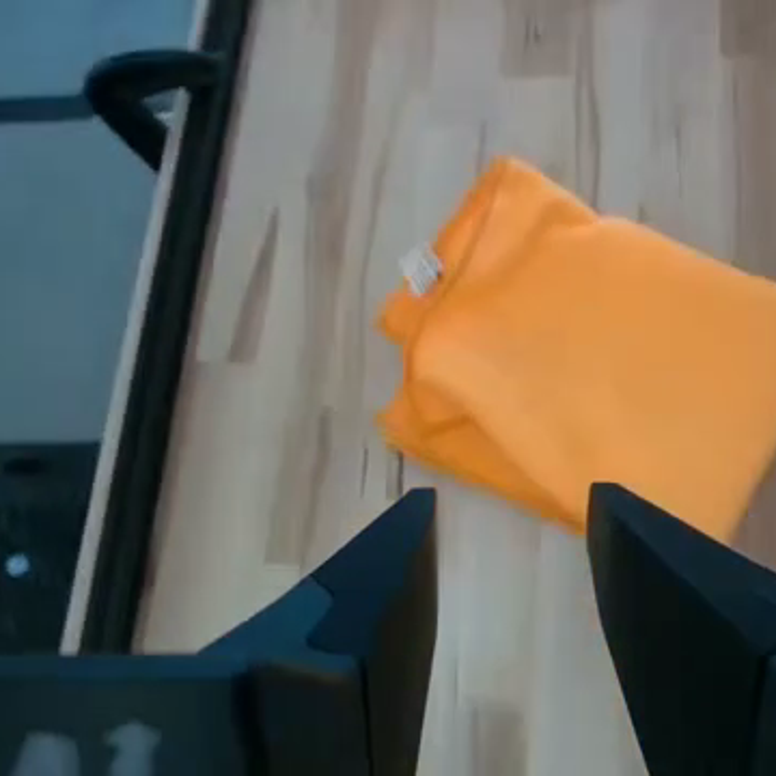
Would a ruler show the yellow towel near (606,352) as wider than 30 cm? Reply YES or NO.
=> NO.
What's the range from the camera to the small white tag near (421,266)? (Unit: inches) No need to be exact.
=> Approximately 16 in.
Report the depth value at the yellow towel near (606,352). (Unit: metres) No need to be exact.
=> Approximately 0.36 m.
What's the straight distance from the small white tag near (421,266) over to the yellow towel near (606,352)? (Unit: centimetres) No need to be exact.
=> Approximately 11 cm.
